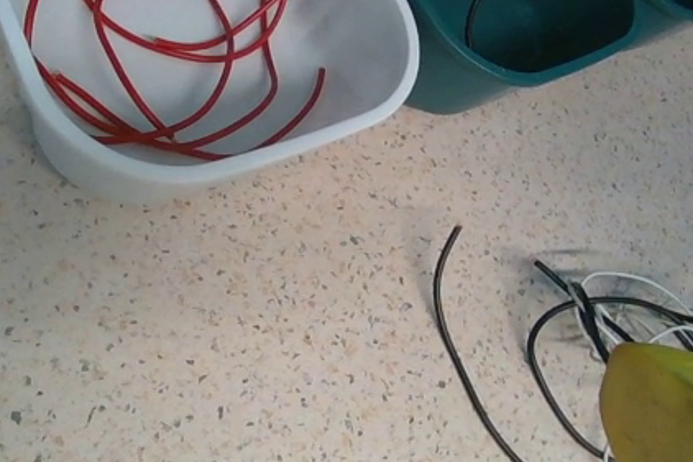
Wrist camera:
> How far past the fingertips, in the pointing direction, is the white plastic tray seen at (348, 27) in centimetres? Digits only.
22
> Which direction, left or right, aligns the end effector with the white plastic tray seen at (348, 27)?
right
